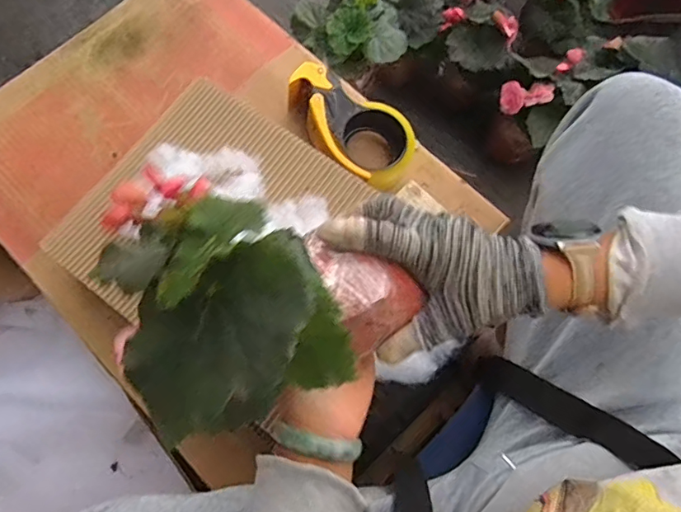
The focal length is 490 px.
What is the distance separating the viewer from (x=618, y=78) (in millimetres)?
472

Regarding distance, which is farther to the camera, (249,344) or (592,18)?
(592,18)

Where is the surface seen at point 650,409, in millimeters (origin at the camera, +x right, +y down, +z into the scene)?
(261, 128, 427)

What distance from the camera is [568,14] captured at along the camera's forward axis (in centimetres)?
74.5

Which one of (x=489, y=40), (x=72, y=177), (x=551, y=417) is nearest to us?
(x=551, y=417)

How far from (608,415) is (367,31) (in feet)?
1.85

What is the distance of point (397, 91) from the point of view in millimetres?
879

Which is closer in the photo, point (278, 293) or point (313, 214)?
point (278, 293)

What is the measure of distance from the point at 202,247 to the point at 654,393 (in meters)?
0.41

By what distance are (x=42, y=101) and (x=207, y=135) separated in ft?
0.88

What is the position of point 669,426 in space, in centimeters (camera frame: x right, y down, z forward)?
(27.3, 14.0, 42.0)

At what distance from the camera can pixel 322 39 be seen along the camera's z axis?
2.265ft

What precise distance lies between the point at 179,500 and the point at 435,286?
0.815 ft

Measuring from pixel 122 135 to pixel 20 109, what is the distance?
137mm

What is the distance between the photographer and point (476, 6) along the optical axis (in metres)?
0.76

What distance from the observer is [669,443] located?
406 mm

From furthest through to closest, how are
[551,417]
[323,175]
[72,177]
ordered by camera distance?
[72,177] → [323,175] → [551,417]

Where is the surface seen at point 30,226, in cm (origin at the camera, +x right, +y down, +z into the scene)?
(-37.1, -3.7, 58.1)

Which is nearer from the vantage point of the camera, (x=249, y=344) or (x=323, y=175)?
(x=249, y=344)

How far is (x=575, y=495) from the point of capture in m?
0.29

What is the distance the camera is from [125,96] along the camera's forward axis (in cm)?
62.2

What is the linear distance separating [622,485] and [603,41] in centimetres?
72.8

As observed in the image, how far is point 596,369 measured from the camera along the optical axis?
1.457ft
